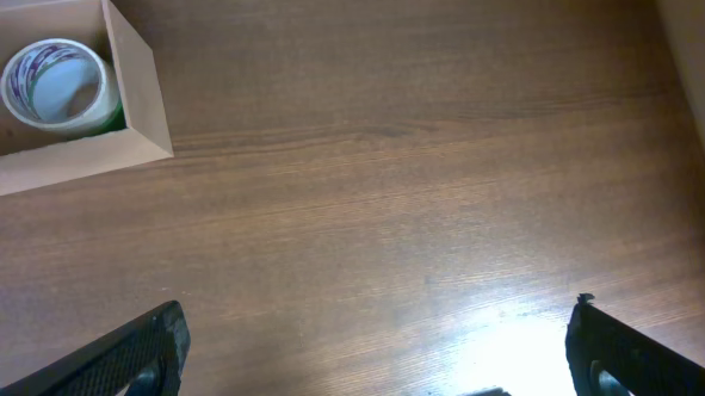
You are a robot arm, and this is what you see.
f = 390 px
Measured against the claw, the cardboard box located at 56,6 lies left.
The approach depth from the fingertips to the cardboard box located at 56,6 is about 31.7 centimetres.
